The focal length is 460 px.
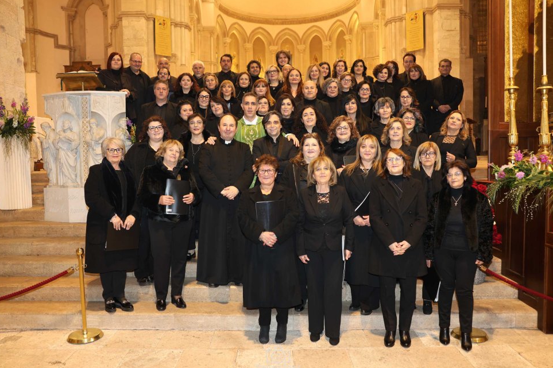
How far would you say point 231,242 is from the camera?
4957 mm

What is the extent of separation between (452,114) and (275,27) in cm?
1806

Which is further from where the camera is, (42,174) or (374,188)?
(42,174)

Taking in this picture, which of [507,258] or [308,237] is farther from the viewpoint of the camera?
[507,258]

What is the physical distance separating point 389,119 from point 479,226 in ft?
5.30

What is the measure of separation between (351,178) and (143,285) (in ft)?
8.56

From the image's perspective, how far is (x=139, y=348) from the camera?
4.18 metres

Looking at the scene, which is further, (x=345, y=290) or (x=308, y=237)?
(x=345, y=290)

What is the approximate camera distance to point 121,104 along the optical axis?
6.58 meters

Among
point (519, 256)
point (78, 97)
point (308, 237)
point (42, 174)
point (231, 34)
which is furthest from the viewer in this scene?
point (231, 34)

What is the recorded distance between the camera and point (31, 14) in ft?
52.2

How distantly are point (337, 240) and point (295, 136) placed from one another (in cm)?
152

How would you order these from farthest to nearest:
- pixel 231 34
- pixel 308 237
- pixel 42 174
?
pixel 231 34, pixel 42 174, pixel 308 237

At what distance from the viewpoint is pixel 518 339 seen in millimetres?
4294

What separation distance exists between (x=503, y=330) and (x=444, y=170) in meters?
1.76

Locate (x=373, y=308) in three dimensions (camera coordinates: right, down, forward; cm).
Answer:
(100, 129, 471)

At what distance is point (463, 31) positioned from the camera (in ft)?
38.5

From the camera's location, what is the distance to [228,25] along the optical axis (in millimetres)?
20603

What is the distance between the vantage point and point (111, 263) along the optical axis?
457cm

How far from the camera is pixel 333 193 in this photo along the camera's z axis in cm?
417

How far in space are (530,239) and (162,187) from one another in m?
3.85

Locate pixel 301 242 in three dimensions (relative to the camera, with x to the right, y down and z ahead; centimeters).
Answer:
(23, 54, 417)

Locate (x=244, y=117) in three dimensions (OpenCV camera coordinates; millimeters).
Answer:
(-396, -812, 5609)
